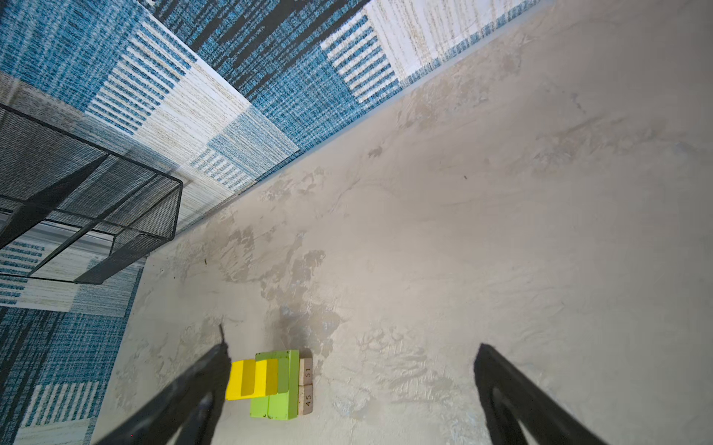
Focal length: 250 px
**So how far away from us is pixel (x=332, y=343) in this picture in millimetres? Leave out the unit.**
288

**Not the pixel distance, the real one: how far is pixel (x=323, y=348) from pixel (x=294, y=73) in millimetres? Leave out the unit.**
355

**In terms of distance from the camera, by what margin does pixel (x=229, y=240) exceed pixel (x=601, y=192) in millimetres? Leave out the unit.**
290

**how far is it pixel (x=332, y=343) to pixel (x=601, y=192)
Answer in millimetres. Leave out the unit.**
284

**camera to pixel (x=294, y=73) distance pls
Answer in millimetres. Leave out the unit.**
370

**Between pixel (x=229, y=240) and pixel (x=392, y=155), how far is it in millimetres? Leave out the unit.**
352

